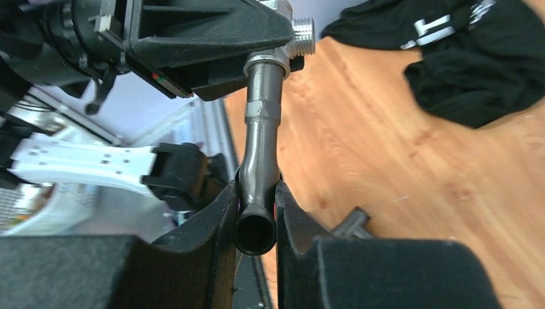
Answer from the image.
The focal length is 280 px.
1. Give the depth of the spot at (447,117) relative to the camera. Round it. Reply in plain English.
The camera is separated from the spot at (447,117) by 0.38 m.
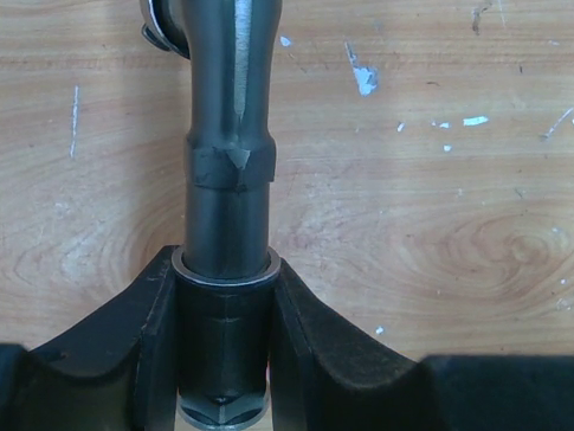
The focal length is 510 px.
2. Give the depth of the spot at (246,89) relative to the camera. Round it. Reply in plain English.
The camera is separated from the spot at (246,89) by 0.10 m.
